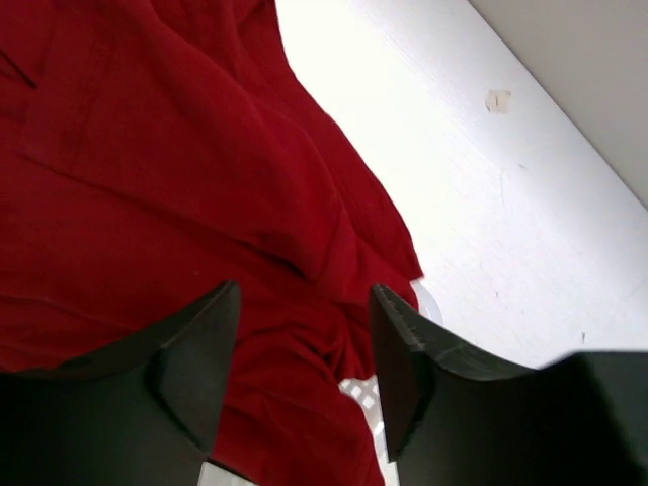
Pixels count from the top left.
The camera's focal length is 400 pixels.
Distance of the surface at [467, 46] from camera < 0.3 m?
nope
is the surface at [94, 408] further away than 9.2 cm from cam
nope
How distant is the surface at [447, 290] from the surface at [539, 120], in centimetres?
19.8 cm
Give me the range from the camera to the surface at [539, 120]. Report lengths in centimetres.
39.6 cm
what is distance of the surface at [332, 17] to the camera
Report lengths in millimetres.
330 mm
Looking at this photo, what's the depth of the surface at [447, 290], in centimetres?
36.6 cm
